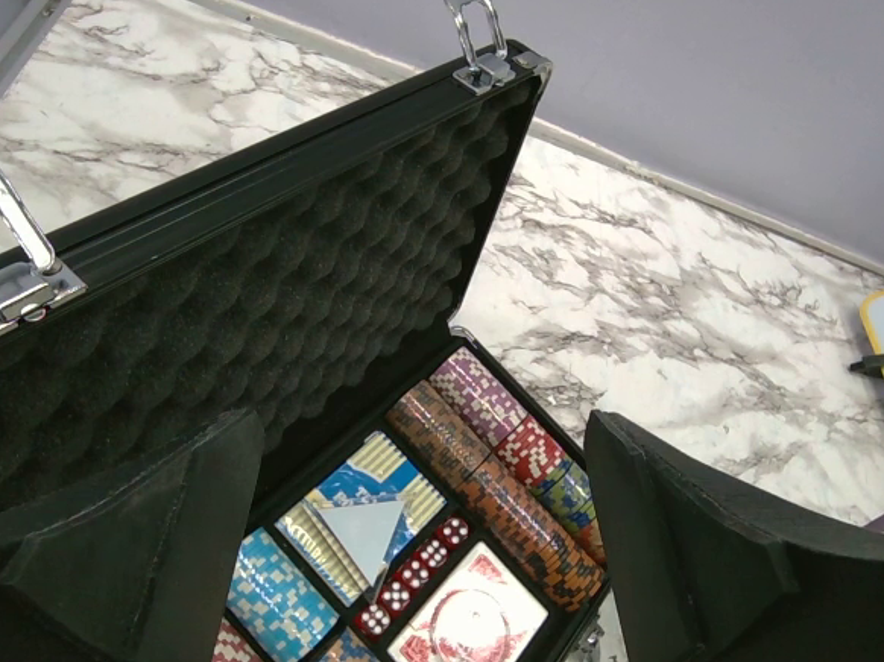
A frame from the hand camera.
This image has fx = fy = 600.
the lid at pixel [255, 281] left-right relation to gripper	Left.
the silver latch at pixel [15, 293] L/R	Left.
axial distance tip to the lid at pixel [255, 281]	3.6 in.
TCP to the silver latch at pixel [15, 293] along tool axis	0.8 in.
